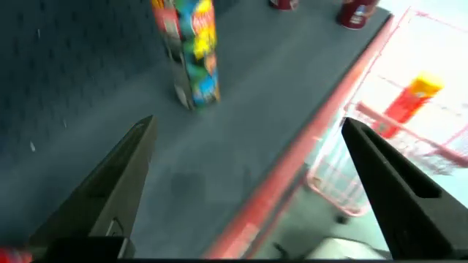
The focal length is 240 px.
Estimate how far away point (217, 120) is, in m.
0.376
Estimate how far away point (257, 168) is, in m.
0.332
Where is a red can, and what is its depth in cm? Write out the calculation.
Pixel: (352, 20)
Edges: (338, 14), (371, 14)
Size in the image = 371 - 338 = 33 px
Actual size ~ 6.2 cm
Depth = focal length * actual size / size in the image = 240 * 6.2 / 33 = 45.1 cm
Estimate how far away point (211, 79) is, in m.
0.341
